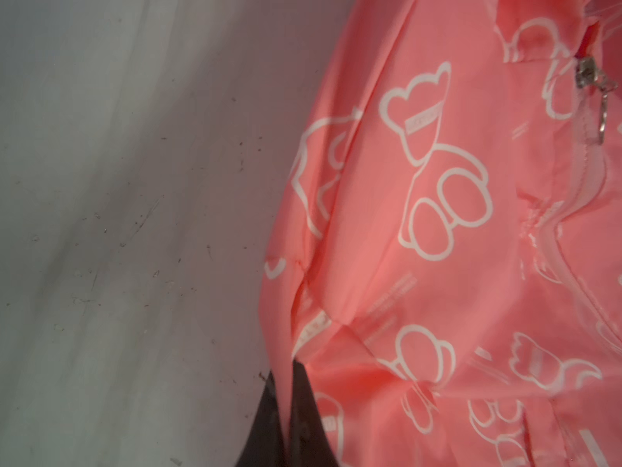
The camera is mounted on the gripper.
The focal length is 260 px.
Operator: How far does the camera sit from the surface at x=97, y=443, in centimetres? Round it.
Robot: roughly 16 centimetres
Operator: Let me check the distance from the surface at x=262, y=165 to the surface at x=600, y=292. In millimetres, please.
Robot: roughly 213 millimetres
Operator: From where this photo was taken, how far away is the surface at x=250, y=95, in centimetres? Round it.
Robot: roughly 17 centimetres
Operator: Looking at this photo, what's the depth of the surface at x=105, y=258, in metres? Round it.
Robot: roughly 0.16 metres
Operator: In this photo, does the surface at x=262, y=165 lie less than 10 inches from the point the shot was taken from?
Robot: yes
